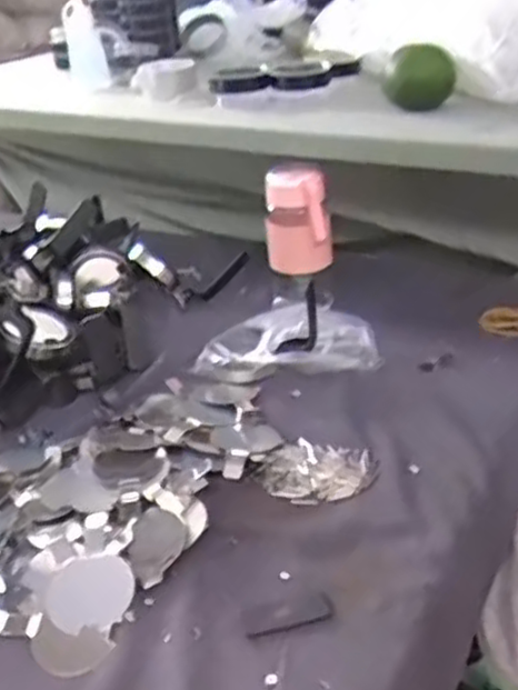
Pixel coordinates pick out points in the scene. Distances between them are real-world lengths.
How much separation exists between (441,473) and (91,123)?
0.620m

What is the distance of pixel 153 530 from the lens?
0.535 meters

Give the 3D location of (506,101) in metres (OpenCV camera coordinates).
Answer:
(0.247, -0.242, 0.778)

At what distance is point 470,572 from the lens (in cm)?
51.2

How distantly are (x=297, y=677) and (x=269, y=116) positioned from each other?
0.629 metres

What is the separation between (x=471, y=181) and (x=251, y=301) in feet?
0.872

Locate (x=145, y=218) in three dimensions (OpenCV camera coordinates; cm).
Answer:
(-17.6, -19.6, 123.2)

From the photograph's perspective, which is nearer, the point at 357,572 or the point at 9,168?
the point at 357,572

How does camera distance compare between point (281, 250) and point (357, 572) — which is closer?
point (357, 572)

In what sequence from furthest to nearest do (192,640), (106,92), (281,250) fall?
(106,92), (281,250), (192,640)

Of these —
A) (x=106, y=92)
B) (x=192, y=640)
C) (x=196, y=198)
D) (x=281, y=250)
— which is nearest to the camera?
(x=192, y=640)

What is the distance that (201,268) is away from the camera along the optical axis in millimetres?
944

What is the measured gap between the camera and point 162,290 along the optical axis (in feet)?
2.832

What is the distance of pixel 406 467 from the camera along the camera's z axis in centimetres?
59.5

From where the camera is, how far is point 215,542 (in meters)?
0.539

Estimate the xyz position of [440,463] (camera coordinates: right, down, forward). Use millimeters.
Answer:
(139, 91, 593)

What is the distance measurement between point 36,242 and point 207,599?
0.485 m

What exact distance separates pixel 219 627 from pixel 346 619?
0.078 metres

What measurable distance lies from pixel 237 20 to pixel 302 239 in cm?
63.1

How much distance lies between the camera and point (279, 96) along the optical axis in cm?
86.5

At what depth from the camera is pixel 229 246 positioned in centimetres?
94.5

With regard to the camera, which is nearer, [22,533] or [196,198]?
[22,533]

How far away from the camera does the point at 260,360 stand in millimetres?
686
